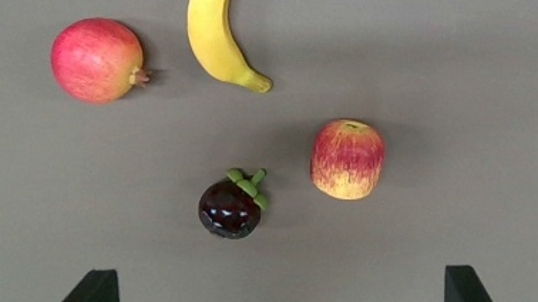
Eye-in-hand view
| the apple at column 347, row 158 - width (cm) | 7 |
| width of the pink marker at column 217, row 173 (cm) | Not in this picture |
